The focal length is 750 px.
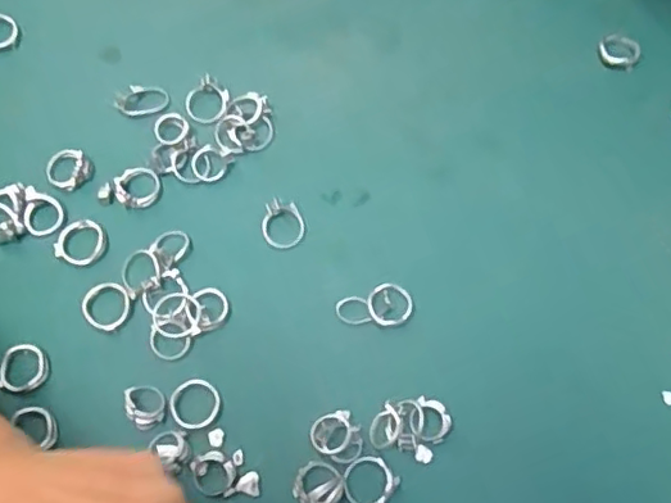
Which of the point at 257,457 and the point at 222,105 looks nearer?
the point at 257,457

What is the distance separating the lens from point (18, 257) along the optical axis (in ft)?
1.19

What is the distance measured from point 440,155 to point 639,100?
0.348ft

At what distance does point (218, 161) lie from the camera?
37.7cm

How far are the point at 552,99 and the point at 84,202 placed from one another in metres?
0.24

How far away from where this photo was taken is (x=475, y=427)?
1.070ft

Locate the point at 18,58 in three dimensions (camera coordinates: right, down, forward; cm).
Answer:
(-17.6, -10.7, 41.2)

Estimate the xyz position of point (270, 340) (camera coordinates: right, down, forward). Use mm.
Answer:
(-30, 41, 345)

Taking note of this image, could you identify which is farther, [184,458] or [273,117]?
[273,117]

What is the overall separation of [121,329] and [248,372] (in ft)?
0.21

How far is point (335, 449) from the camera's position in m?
0.32

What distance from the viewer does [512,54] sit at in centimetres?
39.3

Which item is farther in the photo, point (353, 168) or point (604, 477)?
point (353, 168)

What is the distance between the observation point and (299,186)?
1.226 feet

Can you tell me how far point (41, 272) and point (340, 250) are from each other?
14.5 centimetres

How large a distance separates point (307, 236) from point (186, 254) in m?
0.06

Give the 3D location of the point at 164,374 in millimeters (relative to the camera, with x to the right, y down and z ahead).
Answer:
(-78, 56, 339)

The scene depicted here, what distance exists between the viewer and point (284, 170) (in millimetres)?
377

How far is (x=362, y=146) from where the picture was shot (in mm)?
378

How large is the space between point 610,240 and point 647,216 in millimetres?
23

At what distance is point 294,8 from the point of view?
1.360 ft
